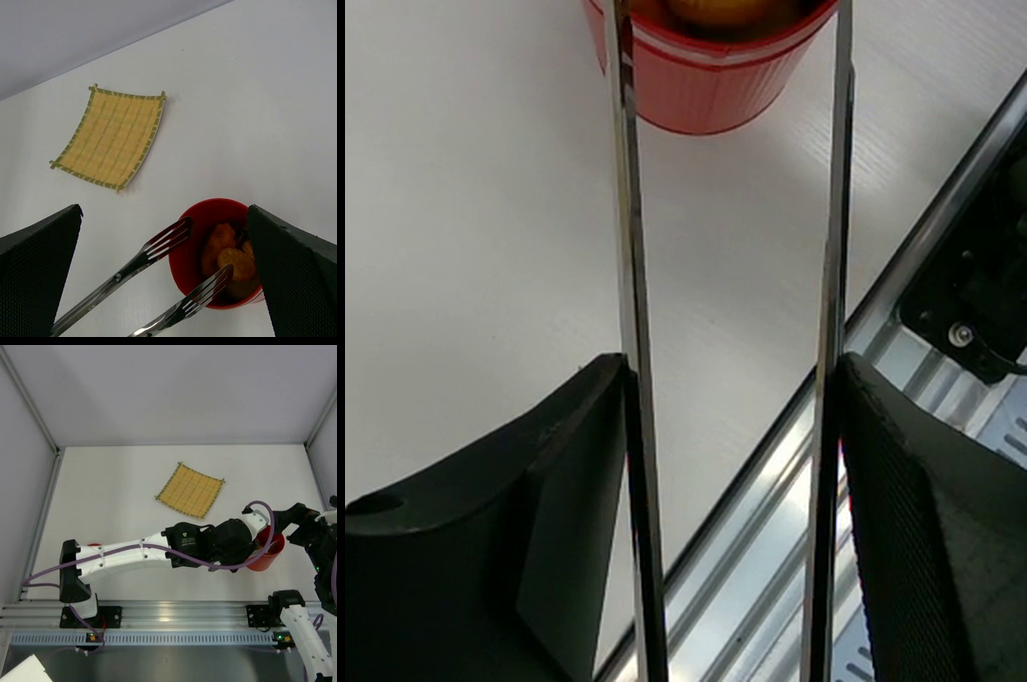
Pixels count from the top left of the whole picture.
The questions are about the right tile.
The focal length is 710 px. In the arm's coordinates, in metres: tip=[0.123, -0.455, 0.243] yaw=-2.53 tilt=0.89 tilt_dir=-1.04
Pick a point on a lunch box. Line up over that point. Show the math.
Lunch box: pixel (706, 81)
Where the gripper would land: (691, 322)
Error right in the picture ≈ 0.001 m
Error up in the picture ≈ 0.093 m
Picture right, in the arm's axes = (cos(yaw), sin(yaw)) = (cos(-2.53), sin(-2.53)) = (-0.819, -0.574)
Picture up, in the arm's axes = (-sin(yaw), cos(yaw)) = (0.574, -0.819)
Move = error right × picture right + error up × picture up = 0.001 × (-0.819, -0.574) + 0.093 × (0.574, -0.819) = (0.053, -0.077) m
New position = tip + move = (0.123, -0.455) + (0.053, -0.077) = (0.176, -0.532) m
Distance to move = √(0.053² + (-0.077)²) = 0.093 m
Lined up before moving (within 0.02 m)? 0.093 ≥ 0.02, so no
